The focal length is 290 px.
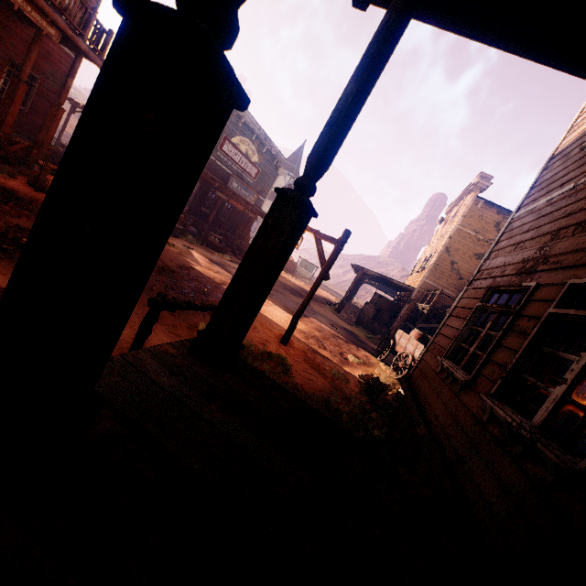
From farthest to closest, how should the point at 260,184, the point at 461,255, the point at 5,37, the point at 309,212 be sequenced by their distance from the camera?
the point at 260,184, the point at 461,255, the point at 5,37, the point at 309,212

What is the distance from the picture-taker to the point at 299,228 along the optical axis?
2.56 meters

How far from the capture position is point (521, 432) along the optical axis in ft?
7.79

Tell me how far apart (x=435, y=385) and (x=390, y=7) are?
4.77 meters

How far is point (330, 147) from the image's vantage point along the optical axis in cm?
245

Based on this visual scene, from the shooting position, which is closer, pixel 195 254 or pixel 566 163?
pixel 566 163

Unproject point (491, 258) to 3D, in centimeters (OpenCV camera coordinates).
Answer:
(391, -68, 579)

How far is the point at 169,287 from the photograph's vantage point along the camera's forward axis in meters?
7.18

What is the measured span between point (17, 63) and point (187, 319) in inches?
542

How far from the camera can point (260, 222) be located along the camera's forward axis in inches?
1956

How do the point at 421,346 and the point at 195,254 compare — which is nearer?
the point at 421,346

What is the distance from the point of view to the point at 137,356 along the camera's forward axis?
2.14 metres

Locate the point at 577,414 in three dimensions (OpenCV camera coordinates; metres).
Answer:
(5.48, 2.34, 5.64)

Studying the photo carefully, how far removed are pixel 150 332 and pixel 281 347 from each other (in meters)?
3.94

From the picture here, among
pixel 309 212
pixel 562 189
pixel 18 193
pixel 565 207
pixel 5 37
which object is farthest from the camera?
pixel 5 37

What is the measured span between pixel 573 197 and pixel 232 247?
19.2m

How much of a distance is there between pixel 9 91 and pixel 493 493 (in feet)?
48.1

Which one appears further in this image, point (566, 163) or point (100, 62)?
point (100, 62)

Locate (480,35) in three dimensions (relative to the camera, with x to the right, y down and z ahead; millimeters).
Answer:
(1630, -2244, 2551)

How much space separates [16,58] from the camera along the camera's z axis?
11203mm

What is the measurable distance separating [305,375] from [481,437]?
3872 millimetres

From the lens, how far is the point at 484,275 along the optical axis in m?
5.55

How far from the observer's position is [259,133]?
2156cm
